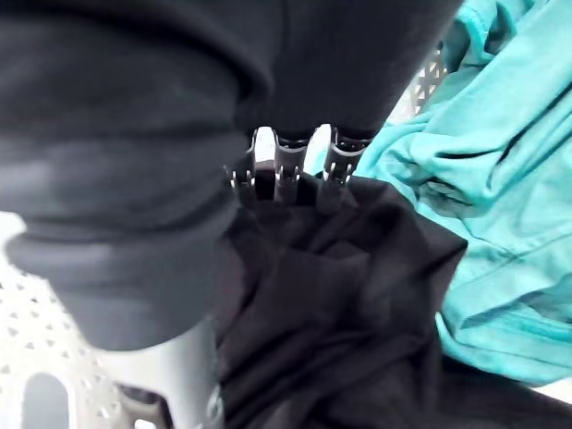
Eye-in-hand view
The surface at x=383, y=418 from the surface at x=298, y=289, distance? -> about 6.6 centimeters
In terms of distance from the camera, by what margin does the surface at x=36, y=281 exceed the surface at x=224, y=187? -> about 7.8 centimeters
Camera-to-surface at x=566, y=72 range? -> about 14.0 centimeters
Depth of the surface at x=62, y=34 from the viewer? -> about 3.4 centimeters
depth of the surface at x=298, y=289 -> about 13.0 centimeters
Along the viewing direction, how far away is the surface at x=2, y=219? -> about 14.5 centimeters
